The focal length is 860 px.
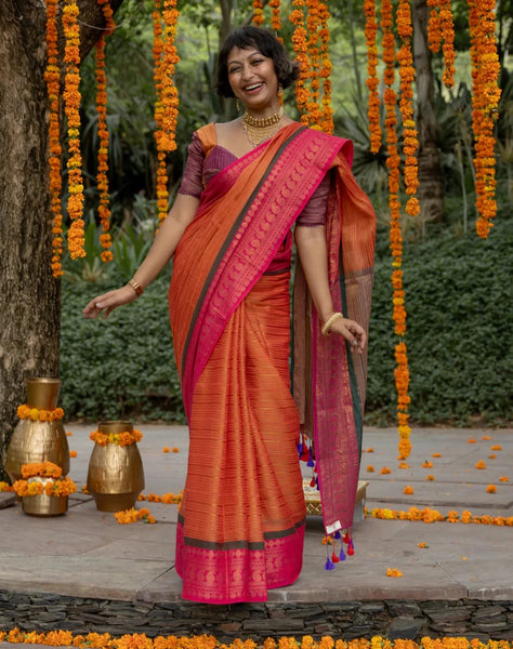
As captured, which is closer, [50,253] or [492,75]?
[492,75]

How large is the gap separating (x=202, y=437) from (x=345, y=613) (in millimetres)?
794

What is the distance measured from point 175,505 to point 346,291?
5.79 ft

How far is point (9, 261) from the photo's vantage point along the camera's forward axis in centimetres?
446

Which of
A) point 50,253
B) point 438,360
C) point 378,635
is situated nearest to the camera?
point 378,635

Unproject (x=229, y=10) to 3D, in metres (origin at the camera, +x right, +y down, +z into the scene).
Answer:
(-0.35, -4.16, 11.32)

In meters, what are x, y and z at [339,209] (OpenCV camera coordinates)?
(0.32, -0.45, 3.33)

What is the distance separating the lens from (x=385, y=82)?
3.85m

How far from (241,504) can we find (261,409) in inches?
13.5

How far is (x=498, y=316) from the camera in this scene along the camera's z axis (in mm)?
7766

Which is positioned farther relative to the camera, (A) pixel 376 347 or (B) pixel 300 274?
(A) pixel 376 347

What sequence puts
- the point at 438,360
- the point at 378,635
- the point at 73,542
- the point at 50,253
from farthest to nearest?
the point at 438,360 → the point at 50,253 → the point at 73,542 → the point at 378,635

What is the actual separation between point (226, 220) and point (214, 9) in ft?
42.4

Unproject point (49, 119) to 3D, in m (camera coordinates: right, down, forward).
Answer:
(-1.11, -1.10, 4.59)

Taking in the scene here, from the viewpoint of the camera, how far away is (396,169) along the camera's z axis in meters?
4.07

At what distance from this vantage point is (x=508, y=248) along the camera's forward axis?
8.52m

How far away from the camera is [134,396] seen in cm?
845

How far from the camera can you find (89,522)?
4.12 meters

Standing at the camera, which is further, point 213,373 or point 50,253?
point 50,253

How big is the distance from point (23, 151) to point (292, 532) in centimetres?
255

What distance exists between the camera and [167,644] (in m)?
2.98

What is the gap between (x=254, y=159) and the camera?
10.3ft

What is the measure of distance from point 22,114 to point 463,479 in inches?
128
